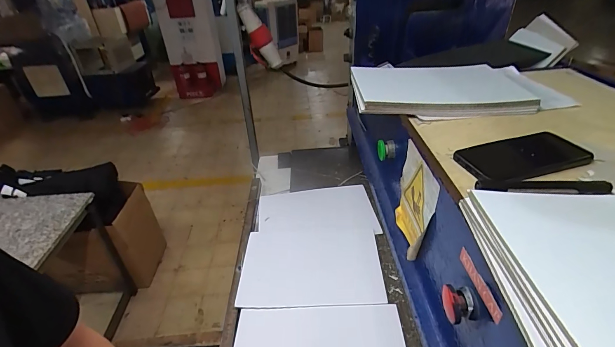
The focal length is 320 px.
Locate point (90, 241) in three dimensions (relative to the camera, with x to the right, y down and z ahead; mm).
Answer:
(-1053, 327, 1548)

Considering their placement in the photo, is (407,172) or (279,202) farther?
(279,202)

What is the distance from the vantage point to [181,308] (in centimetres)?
175.2

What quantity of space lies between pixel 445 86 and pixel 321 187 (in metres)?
0.420

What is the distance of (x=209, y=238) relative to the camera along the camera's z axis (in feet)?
6.910

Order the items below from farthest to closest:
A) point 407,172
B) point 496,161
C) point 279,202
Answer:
1. point 279,202
2. point 407,172
3. point 496,161

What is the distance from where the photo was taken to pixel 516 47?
931mm

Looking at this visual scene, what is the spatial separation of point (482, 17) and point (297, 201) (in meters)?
0.768

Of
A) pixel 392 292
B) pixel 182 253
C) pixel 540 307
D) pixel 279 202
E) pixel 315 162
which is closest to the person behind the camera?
pixel 540 307

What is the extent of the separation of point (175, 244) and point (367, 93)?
5.741ft

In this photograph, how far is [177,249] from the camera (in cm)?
205.2

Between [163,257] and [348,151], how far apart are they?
1.534m

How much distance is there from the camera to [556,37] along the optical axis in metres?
0.898

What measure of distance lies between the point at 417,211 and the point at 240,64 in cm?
78.6

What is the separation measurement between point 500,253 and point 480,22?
91.5 cm

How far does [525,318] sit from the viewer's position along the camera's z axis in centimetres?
23.6

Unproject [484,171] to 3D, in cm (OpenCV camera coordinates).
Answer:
(23.1, -0.2, 41.7)

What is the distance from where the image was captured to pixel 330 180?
975 millimetres

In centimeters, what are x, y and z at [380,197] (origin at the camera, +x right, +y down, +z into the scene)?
(15.9, 5.2, 69.2)

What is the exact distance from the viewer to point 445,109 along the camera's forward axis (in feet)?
1.809

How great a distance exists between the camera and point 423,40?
97.0cm

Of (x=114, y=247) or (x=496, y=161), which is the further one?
(x=114, y=247)
